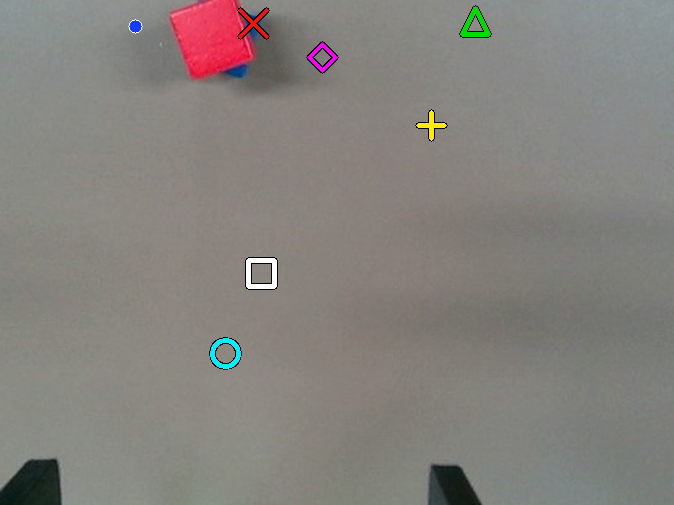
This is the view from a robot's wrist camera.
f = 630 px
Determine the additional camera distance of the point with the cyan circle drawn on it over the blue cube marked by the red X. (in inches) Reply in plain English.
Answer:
Measured from the camera, the point with the cyan circle drawn on it sits behind the blue cube marked by the red X by 5.3 inches.
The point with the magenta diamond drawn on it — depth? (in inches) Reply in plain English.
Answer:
The depth of the point with the magenta diamond drawn on it is 21.4 inches.
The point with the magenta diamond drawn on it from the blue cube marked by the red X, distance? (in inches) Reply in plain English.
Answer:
Going straight from the point with the magenta diamond drawn on it to the blue cube marked by the red X covers 2.9 inches.
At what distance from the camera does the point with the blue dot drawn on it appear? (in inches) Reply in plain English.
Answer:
Seen from the camera, the point with the blue dot drawn on it lies at a depth of 20.7 inches.
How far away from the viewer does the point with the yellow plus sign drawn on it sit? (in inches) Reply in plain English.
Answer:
The estimated depth of the point with the yellow plus sign drawn on it from the camera is 22.4 inches.
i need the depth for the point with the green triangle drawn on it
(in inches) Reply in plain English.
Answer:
The range from the camera to the point with the green triangle drawn on it is 21.4 inches.
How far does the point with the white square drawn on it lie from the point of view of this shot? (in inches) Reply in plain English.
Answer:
The point with the white square drawn on it sits 23.7 inches from the camera.
